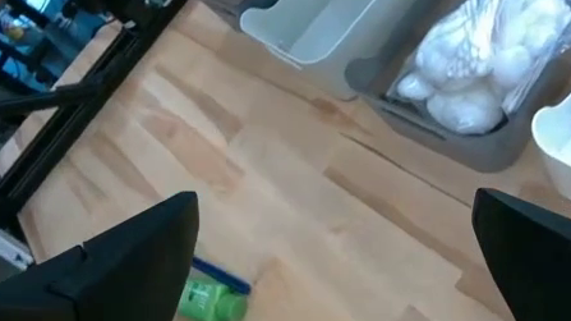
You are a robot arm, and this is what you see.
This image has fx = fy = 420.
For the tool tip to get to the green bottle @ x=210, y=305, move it ninety-six millimetres to the left, two hundred ten millimetres down and two hundred one millimetres forward.
